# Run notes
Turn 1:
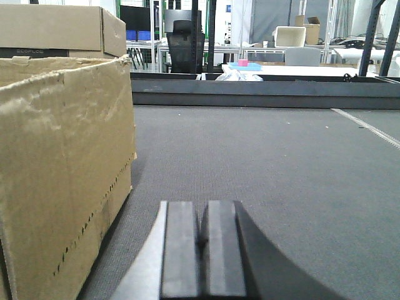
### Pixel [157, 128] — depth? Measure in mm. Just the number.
784

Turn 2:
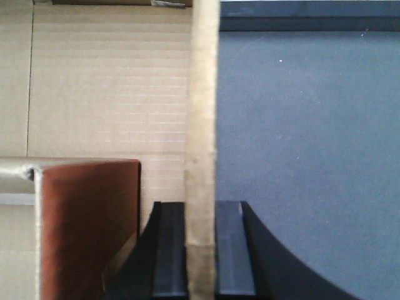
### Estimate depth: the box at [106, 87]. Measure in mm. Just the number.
274

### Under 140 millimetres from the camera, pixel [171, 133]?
No.

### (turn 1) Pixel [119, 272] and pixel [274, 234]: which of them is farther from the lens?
pixel [274, 234]

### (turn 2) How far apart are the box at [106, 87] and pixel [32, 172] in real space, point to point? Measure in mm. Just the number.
177

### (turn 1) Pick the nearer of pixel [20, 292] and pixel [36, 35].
pixel [20, 292]

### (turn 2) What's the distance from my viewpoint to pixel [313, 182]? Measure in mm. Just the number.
537

